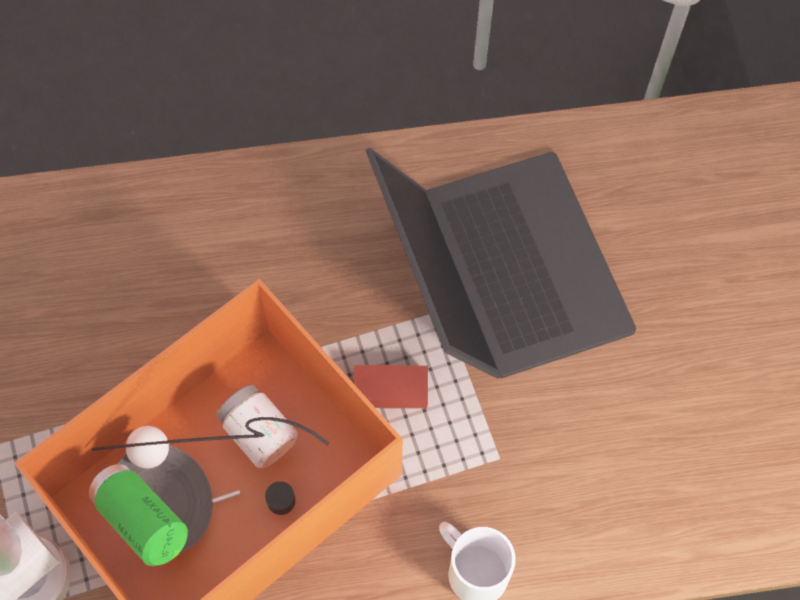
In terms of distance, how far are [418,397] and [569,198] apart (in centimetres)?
41.0

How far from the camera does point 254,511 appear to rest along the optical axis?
1811 mm

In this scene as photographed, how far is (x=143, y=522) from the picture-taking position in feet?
5.300

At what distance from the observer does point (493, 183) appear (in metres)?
2.013

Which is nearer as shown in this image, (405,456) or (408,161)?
(405,456)

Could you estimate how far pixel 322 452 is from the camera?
184.6cm

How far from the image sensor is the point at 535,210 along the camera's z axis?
1.995 meters

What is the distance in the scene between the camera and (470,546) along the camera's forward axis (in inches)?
70.18

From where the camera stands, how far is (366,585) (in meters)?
1.774

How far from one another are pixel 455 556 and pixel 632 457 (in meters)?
0.297

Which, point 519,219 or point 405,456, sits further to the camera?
point 519,219

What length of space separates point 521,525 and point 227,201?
67.0cm

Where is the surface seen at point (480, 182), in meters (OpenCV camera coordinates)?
(0.125, -0.182, 2.014)

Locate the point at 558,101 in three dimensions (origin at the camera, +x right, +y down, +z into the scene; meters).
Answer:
(0.346, -0.433, 2.831)

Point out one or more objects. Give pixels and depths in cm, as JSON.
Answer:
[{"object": "cap", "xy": [280, 498], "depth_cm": 178.8}, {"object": "ball", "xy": [148, 452], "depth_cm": 172.1}]

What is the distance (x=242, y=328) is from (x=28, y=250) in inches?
15.11

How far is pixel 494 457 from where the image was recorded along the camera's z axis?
6.063 ft

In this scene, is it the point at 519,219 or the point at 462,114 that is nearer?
the point at 519,219
